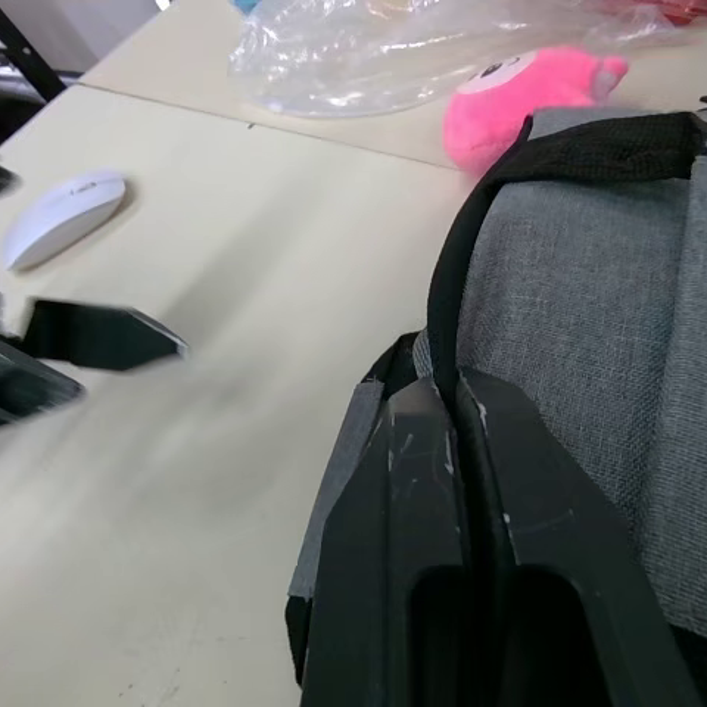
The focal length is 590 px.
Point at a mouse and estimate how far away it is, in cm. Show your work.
Pixel: (62, 217)
Edges: (4, 255), (124, 177)
Apparent size = √((124 − 4)² + (255 − 177)²) = 143 px
Actual size ≈ 10.6 cm
Distance from the camera = focal length × actual size / apparent size = 590 × 10.6 / 143 = 43.7 cm
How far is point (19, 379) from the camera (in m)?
0.172
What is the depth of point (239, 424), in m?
0.280
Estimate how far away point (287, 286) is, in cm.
32.8
